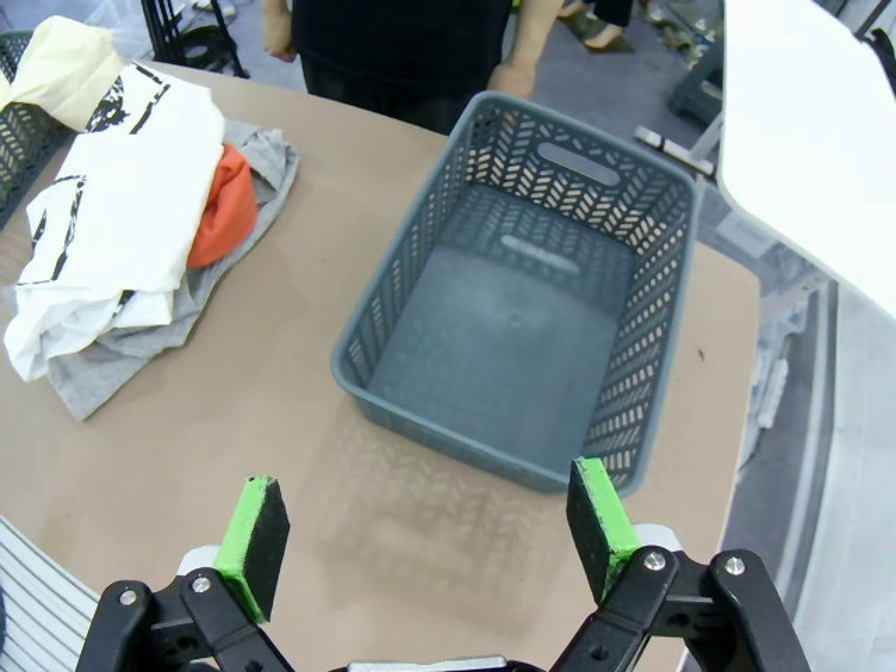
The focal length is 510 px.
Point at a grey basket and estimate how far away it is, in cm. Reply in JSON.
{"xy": [508, 336], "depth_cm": 47.2}
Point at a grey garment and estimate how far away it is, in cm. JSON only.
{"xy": [88, 377], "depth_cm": 40.2}
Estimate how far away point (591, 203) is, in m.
0.494
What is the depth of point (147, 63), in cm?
56.6
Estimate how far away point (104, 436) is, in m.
0.399
